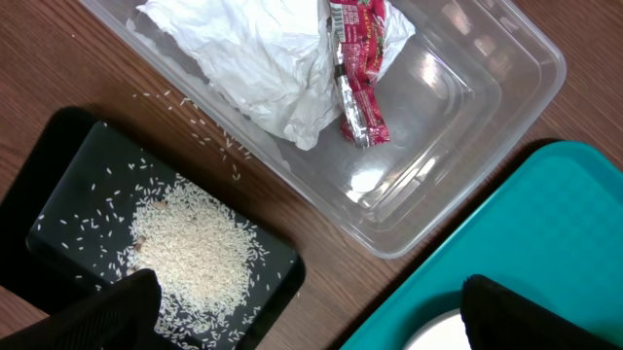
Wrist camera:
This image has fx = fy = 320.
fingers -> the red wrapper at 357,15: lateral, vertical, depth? 3.6 centimetres right, 7.7 centimetres up and 20.7 centimetres forward
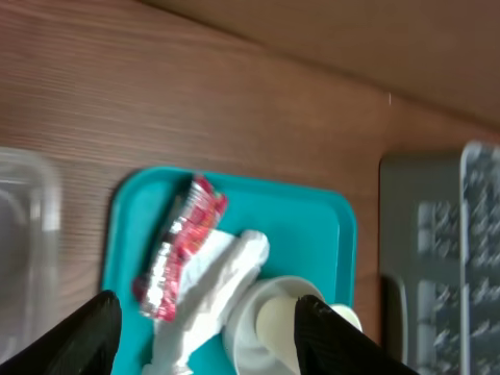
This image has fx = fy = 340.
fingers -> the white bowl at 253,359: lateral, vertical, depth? 4.7 centimetres right, 24.9 centimetres down and 17.1 centimetres forward
